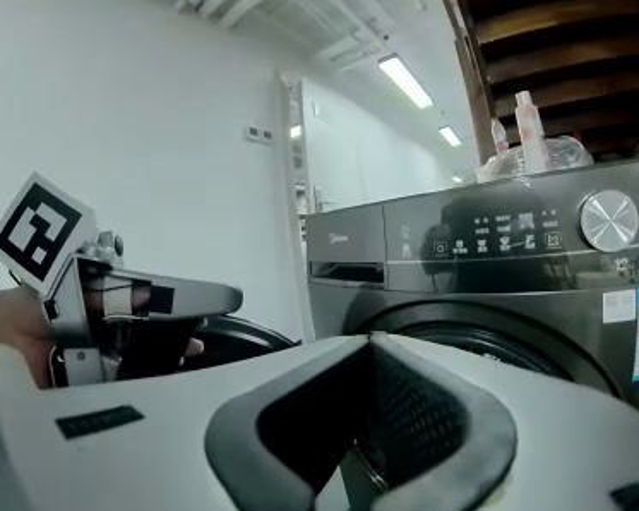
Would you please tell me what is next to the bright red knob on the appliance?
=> The knob is silver, not red; a display with icons is beside it.
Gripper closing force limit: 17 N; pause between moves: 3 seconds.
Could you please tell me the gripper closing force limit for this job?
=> The gripper closing force limit is 17 N.
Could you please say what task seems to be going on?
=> Someone seems to be using hand-held grippers to work at a front-loading appliance, perhaps to load or unload it.
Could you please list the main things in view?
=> Washing machine, grippers, black-and-white marker, bottles, plastic bag, wall, ceiling lights, a hand
If you measured from the camera, would the control panel at (525, 228) or the point at (148, 230) be closer?
=> control panel at (525, 228)
